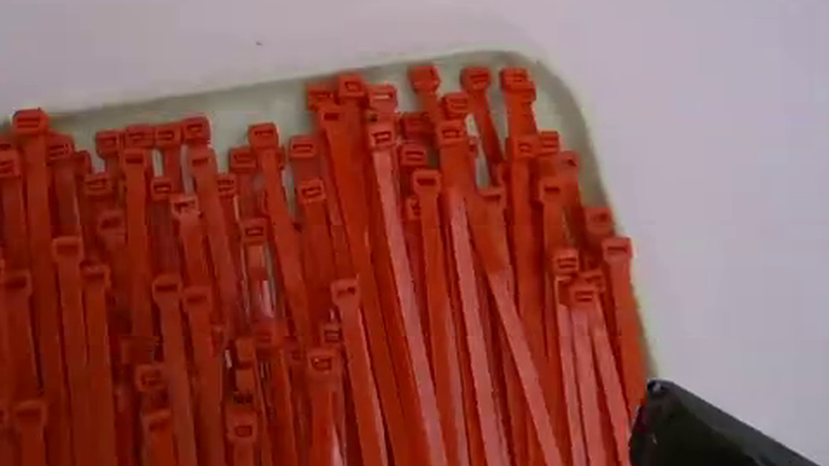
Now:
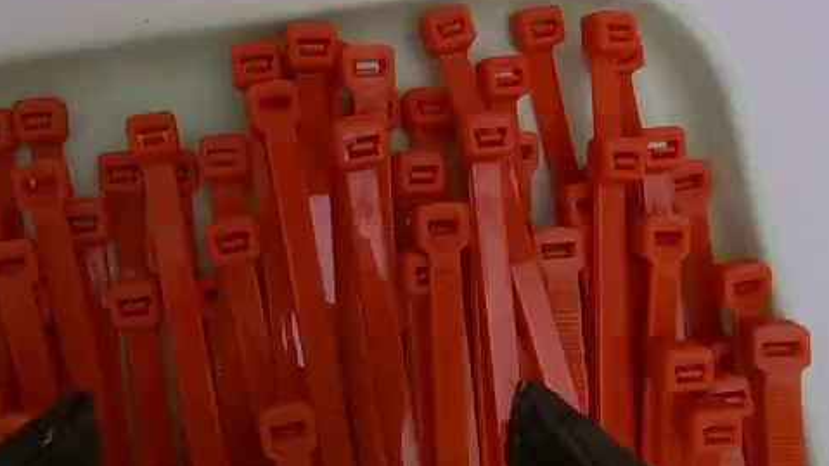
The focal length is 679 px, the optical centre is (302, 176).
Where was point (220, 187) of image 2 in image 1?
[302, 164]
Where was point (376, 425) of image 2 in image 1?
[393, 294]
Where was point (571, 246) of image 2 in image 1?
[499, 196]
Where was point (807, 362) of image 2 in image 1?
[631, 256]
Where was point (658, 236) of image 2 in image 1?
[546, 189]
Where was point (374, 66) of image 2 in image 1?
[386, 97]
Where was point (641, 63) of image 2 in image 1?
[534, 97]
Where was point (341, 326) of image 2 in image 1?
[372, 239]
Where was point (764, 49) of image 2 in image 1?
[608, 90]
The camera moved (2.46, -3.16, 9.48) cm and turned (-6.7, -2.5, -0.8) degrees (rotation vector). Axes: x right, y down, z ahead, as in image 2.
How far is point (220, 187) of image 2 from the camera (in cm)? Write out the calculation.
Match in image 1: (302, 164)
Lens distortion: small
With the camera's turn undone = (302, 164) rotated by (6.7, 2.5, 0.8) degrees = (333, 84)
Parallax in x = 333 - 220 = 113 px
Pixels from centre = 333 - 302 = 31 px
Depth = (focal length * move right - pixels from centre * move ahead) / parallax = (679 * 2.46 - 31 * 9.48) / 113 = (1670.34 - 293.88) / 113 = 1376.46 / 113 = 12.2 cm
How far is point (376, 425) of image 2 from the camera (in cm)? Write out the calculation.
Match in image 1: (393, 294)
Lens distortion: small
With the camera's turn undone = (393, 294) rotated by (6.7, 2.5, 0.8) degrees = (421, 215)
Parallax in y = 215 - 425 = -210 px
Pixels from centre = 215 - 176 = 39 px
Depth = (focal length * move down - pixels from centre * move ahead) / parallax = (679 * (-3.16) - 39 * 9.48) / (-210) = (-2145.64 - 369.72) / (-210) = -2515.36 / (-210) = 12.0 cm
